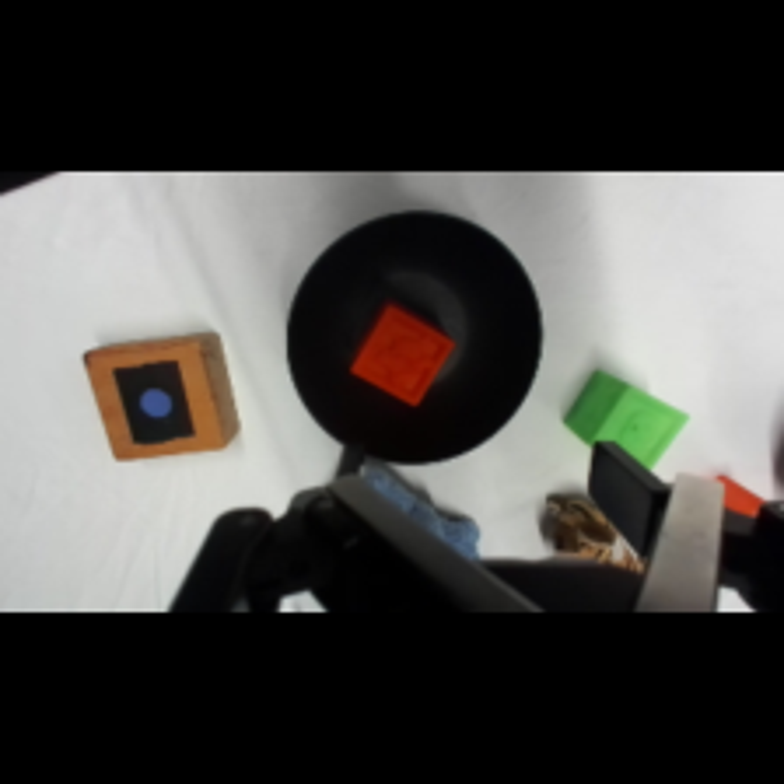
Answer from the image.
<question>Shooting from very close at one fixed distance, which of the black bowl at <456, 274> or the red cube at <400, 355> would need more photos stitched together to cover all of it?</question>
<answer>the black bowl</answer>
<question>To give the green cube at <607, 411> more sideways clearance from the red cube at <400, 355>, which way should the green cube at <607, 411> be slid in the image, right or left?</question>
<answer>right</answer>
<question>If a lidar swept both from the same distance, which of the black bowl at <456, 274> or the red cube at <400, 355> would it hit with more beams?</question>
<answer>the black bowl</answer>
<question>Viewing this photo the right way up, on which side of the green cube at <607, 411> does the red cube at <400, 355> appear: right or left?</question>
<answer>left</answer>
